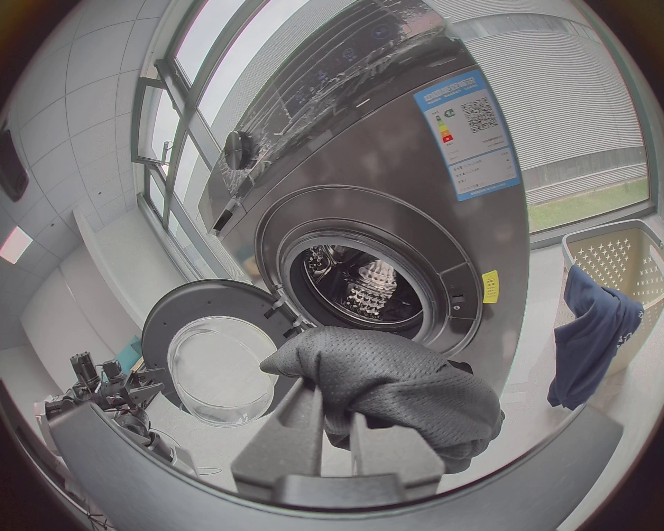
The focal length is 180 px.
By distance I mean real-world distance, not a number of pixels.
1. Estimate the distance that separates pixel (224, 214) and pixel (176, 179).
2466 millimetres
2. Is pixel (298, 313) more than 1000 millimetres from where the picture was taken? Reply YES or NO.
NO
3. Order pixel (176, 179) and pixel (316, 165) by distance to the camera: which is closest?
pixel (316, 165)
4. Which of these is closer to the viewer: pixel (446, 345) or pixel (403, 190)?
pixel (403, 190)
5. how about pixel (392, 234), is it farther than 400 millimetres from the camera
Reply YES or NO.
NO
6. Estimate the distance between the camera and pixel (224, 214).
337 millimetres
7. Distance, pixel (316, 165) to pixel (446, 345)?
369 millimetres
